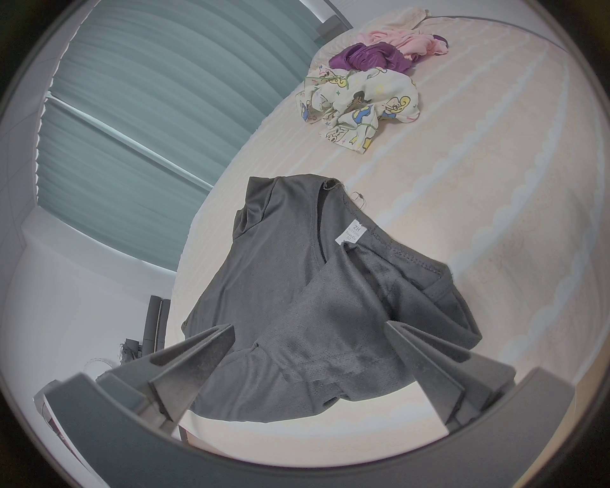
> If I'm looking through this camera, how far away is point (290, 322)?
16.9 cm
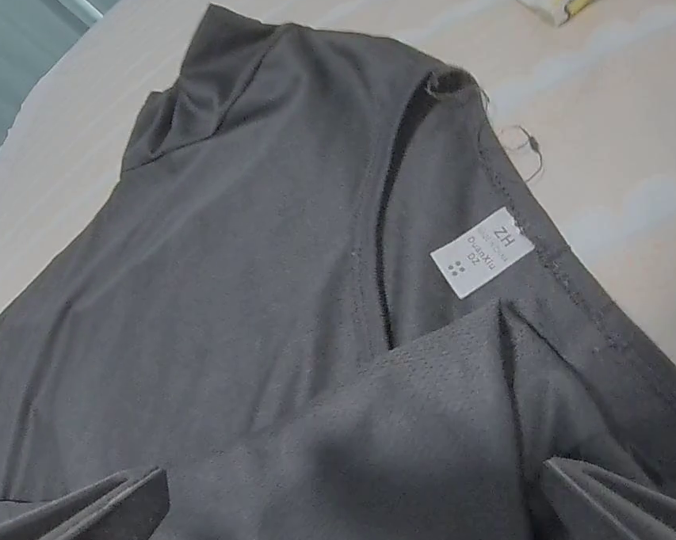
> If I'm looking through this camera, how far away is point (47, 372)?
25.0 cm
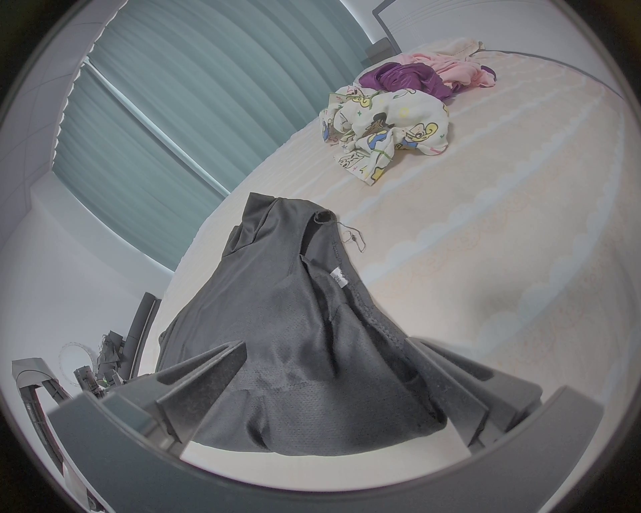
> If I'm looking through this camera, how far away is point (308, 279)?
15.9 cm
